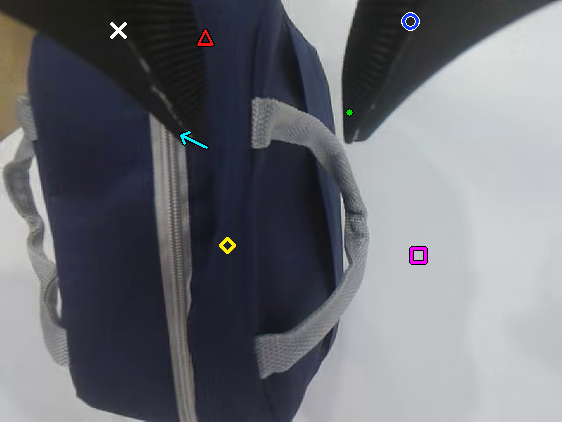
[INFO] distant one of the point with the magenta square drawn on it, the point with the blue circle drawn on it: point with the magenta square drawn on it
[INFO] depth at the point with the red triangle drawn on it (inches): 5
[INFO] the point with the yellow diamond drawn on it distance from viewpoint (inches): 5
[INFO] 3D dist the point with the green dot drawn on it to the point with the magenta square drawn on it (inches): 7
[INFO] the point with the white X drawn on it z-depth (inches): 3
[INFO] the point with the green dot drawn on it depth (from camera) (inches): 4
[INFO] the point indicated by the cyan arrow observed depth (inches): 4
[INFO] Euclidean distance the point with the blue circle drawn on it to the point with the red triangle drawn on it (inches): 3
